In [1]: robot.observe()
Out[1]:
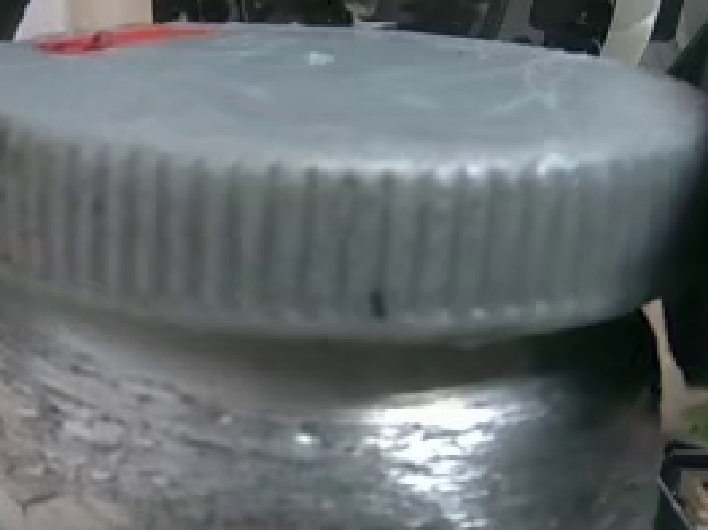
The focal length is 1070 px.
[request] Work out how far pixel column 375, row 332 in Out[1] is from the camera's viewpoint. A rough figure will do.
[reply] Around 5 cm.
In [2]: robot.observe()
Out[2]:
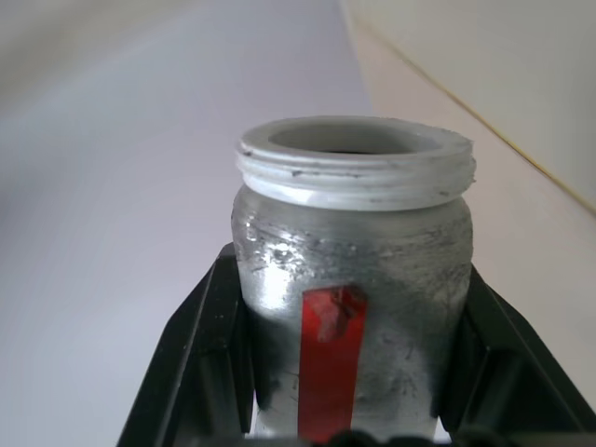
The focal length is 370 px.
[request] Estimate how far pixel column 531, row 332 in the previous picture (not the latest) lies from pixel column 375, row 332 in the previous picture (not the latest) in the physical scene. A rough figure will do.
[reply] approx 1 cm
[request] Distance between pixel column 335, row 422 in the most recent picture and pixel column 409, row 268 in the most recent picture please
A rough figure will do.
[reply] 3 cm or so.
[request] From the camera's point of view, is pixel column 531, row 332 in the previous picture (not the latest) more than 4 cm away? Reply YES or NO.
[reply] YES
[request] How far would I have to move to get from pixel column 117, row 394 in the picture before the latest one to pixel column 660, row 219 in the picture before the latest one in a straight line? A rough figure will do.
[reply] That's roughly 3 cm.
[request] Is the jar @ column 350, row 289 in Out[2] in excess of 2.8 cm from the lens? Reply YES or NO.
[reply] YES
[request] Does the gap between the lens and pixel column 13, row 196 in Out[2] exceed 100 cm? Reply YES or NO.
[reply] NO
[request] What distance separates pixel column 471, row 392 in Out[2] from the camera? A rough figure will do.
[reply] 6 cm or so.
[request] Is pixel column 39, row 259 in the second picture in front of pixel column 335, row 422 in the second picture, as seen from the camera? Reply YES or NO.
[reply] NO
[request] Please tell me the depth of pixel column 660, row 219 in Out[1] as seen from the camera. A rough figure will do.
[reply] Roughly 6 cm from the viewpoint.
